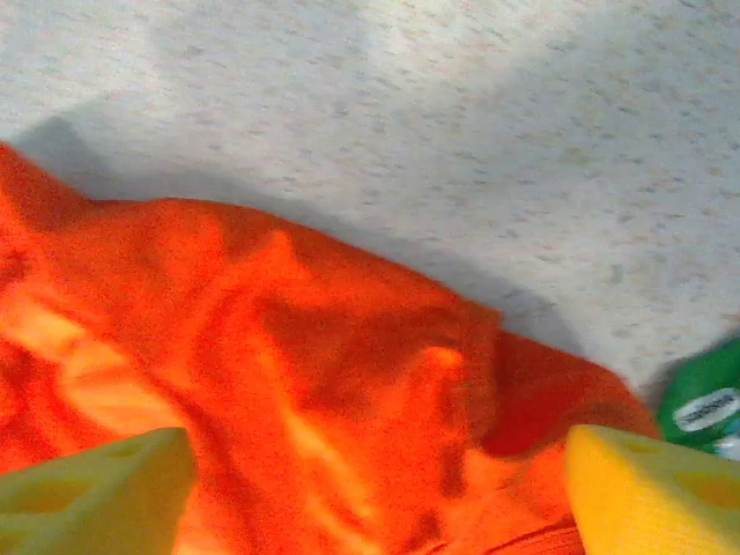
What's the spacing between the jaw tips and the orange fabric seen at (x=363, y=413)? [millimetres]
~82 millimeters.
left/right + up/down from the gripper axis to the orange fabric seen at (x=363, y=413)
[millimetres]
Left: 5 millimeters, down: 50 millimeters.
